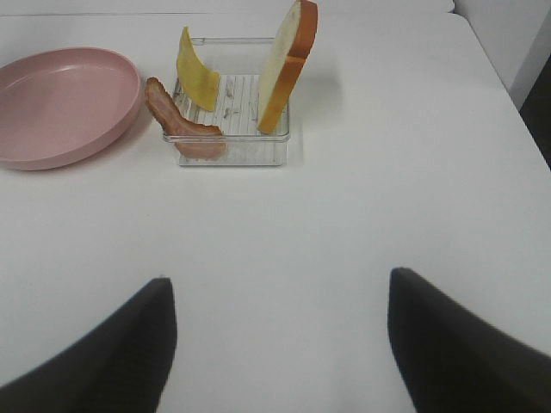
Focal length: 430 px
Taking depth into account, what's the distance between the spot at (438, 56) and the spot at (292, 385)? My estimate is 47.4 cm.
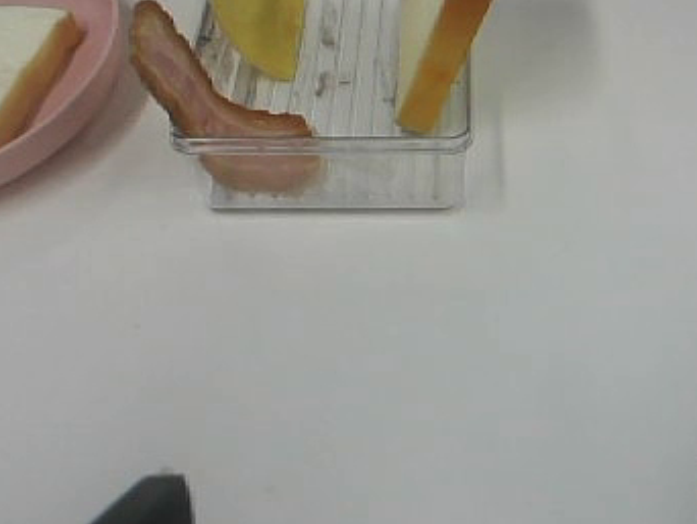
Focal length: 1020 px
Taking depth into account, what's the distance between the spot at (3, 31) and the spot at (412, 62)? My estimate is 21.5 cm.
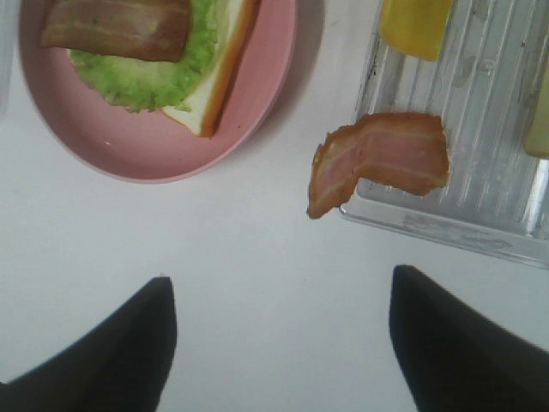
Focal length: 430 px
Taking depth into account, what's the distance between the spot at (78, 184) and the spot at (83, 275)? My estimate is 7.2 cm.
